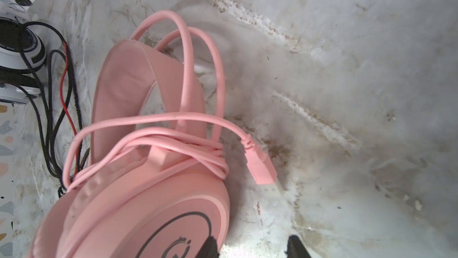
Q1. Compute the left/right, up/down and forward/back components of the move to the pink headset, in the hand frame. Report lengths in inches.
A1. Left 2.4 inches, then up 0.3 inches, then forward 0.0 inches

